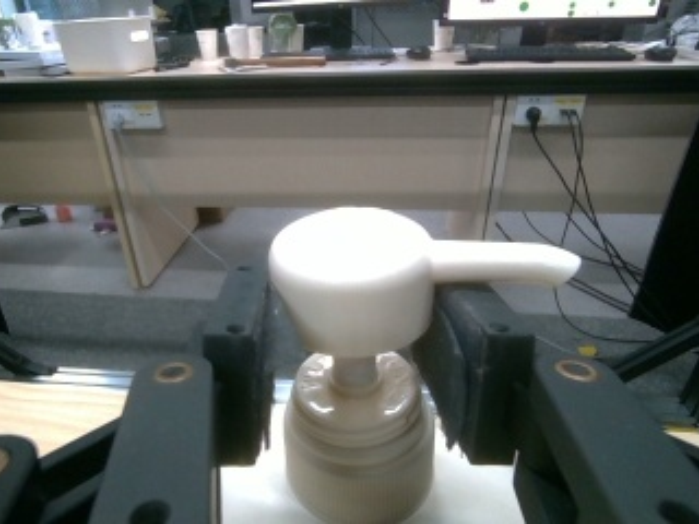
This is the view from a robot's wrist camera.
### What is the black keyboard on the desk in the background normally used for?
Typing on a computer

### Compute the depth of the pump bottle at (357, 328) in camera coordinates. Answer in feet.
0.3 feet

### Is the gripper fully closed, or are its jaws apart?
Open, with its jaws apart

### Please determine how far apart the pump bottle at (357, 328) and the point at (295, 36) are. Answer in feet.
5.9 feet

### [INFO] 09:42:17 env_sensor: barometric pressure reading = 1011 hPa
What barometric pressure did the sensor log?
The sensor logged a barometric pressure of 1011 hPa.

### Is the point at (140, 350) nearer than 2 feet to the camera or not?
no

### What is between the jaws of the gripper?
A white pump dispenser top is between the gripper's jaws.

